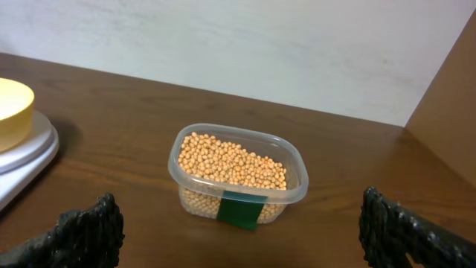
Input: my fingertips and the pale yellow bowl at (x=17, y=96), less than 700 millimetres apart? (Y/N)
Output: Y
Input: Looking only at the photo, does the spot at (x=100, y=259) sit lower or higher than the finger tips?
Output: lower
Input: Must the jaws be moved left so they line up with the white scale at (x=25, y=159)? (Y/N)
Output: Y
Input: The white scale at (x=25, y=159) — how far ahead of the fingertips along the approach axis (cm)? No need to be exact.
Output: 15 centimetres
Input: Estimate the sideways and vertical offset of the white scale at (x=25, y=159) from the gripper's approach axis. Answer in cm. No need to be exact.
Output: 23 centimetres left, then 7 centimetres down
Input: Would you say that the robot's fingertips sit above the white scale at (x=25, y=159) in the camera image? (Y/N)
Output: N
